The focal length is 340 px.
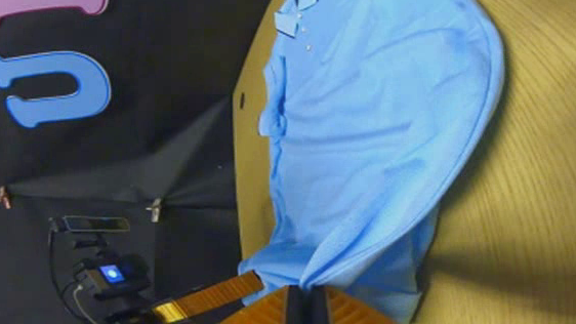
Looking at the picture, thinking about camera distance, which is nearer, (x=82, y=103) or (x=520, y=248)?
(x=520, y=248)

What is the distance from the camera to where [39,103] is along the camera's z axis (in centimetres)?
62.4

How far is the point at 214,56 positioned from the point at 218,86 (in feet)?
0.429

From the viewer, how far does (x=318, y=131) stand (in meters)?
0.367

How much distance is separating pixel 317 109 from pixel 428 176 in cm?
23.2

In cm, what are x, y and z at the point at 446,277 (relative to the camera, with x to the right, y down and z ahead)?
(10.4, 8.7, 18.6)

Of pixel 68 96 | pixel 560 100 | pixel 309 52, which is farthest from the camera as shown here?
pixel 68 96

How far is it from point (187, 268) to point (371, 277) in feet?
3.908

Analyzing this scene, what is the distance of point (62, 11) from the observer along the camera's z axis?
457 millimetres

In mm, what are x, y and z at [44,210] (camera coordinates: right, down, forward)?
(-870, 196, 918)

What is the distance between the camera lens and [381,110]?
0.845ft

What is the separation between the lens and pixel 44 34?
48.2 cm

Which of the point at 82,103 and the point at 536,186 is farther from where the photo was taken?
the point at 82,103

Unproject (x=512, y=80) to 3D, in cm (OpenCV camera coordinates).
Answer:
(12.8, -5.3, 15.0)

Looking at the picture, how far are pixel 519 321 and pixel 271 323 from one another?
143 millimetres

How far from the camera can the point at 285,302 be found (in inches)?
4.79

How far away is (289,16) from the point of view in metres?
0.469

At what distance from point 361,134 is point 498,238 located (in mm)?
163

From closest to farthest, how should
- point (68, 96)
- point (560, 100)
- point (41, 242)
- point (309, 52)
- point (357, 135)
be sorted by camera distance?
1. point (560, 100)
2. point (357, 135)
3. point (309, 52)
4. point (68, 96)
5. point (41, 242)

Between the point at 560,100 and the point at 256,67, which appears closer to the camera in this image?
the point at 560,100

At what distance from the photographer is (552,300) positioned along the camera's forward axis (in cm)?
11.3

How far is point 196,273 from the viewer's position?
4.004 feet

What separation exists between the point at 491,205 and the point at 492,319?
81mm
